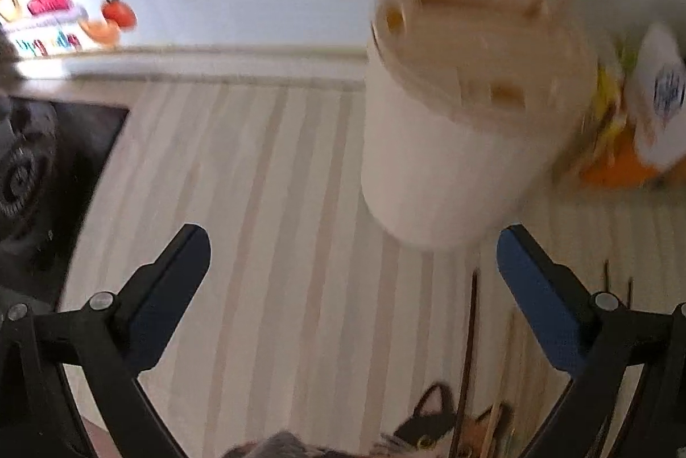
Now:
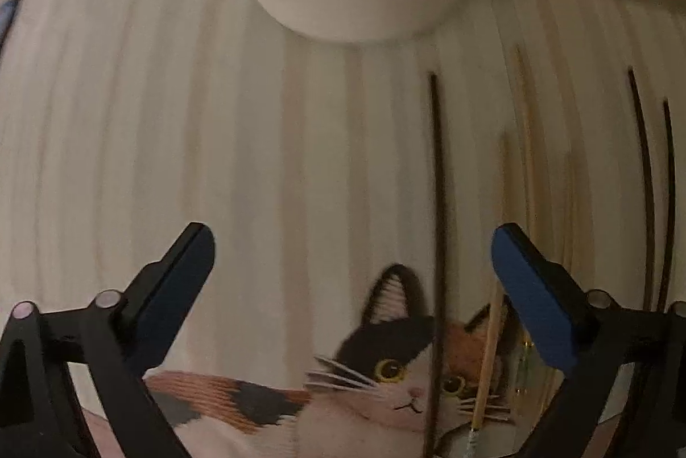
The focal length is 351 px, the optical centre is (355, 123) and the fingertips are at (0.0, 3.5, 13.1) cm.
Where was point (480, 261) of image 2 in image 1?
[488, 383]
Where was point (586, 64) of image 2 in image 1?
[574, 262]
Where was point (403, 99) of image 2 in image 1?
[455, 288]
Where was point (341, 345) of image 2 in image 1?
[398, 427]
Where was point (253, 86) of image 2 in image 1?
[360, 266]
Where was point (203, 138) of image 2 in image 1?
[322, 296]
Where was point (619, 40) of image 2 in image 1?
[602, 239]
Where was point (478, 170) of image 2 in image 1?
[493, 333]
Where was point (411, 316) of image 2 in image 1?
[443, 412]
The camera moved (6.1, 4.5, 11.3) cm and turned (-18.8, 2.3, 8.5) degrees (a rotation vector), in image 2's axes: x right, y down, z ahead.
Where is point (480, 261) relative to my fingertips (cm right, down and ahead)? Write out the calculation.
In image 1: (488, 383)
Lens distortion: too large to triangulate
Depth ≈ 16.1 cm
Right of the camera ≈ 6.4 cm
Down from the camera ≈ 7.0 cm
From the fingertips = (right, down, depth) - fingertips = (6.4, 7.0, 16.1) - (0.0, 3.5, 13.1) = (6.4, 3.5, 3.0) cm
Would closing now pinch that exact spot? no
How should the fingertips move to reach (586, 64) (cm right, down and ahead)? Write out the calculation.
In image 1: (574, 262)
Lens distortion: too large to triangulate
Depth ≈ 18.7 cm
Right of the camera ≈ 14.8 cm
Down from the camera ≈ -3.8 cm
From the fingertips = (right, down, depth) - fingertips = (14.8, -3.8, 18.7) - (0.0, 3.5, 13.1) = (14.8, -7.3, 5.6) cm
Would closing now pinch that exact spot? no
